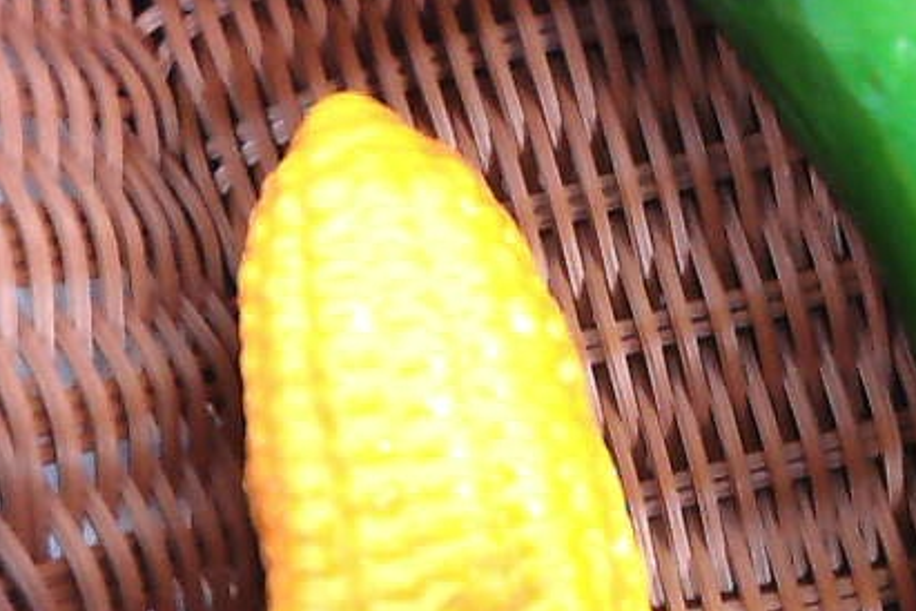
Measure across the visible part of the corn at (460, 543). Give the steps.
Actual size: about 4.2 cm
Edge pixels: (269, 575), (625, 516)
Size in the image = sqrt((625 - 269)^2 + (575 - 516)^2) = 361 px
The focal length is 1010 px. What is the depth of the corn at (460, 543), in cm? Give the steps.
Distance = focal length * actual size / size in the image = 1010 * 4.2 / 361 = 11.8 cm
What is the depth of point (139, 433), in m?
0.130
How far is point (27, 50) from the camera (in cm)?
13.1
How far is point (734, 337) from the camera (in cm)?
15.1
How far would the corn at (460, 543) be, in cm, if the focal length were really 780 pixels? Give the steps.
Distance = focal length * actual size / size in the image = 780 * 4.2 / 361 = 9.1 cm
